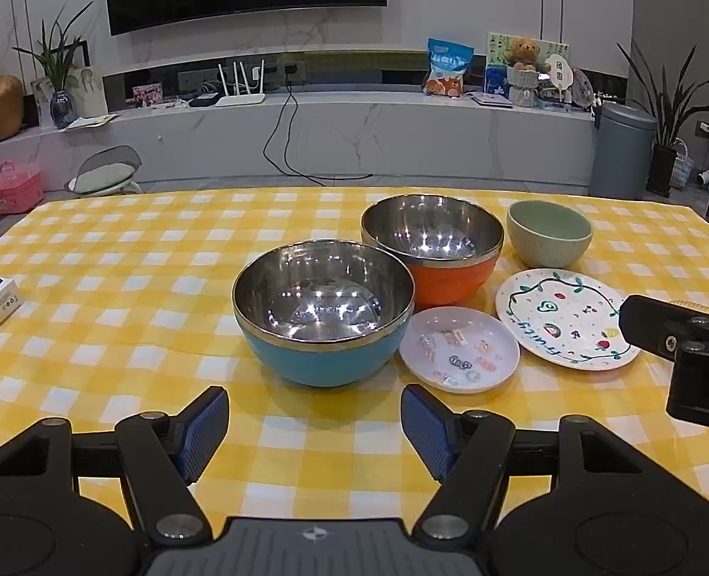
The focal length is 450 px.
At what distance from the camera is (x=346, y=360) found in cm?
28.6

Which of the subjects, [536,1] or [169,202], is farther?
[536,1]

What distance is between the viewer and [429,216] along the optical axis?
43.9 cm

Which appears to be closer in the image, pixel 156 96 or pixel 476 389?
pixel 476 389

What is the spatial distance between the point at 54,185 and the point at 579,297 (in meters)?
2.209

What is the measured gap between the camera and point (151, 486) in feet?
0.216

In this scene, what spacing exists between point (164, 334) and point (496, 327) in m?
0.286

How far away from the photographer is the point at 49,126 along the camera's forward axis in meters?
1.764

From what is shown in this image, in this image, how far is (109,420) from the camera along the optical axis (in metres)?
0.287

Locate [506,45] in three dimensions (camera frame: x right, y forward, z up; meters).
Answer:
(0.674, 1.677, 1.034)

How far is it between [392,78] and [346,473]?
1.883m

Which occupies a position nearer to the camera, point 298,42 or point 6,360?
point 6,360

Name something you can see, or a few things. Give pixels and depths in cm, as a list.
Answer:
- blue bowl [322,312]: 36.0 cm

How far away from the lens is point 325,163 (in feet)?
5.819

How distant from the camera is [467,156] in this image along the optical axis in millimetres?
1742

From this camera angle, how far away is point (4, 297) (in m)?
0.378

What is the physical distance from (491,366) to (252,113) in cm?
160.3

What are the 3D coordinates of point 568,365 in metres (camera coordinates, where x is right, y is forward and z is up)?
(0.172, 0.330, -0.061)
